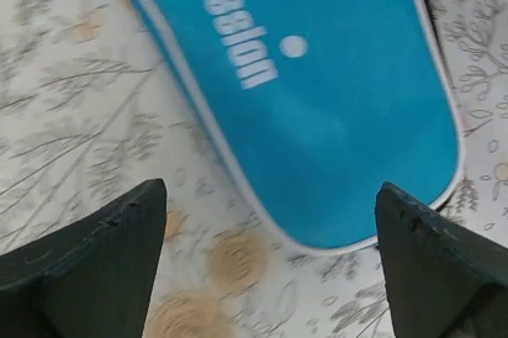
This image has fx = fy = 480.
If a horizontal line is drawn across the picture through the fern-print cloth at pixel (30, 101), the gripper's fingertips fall below it.
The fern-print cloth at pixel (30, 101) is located 14.3 centimetres from the end effector's fingertips.
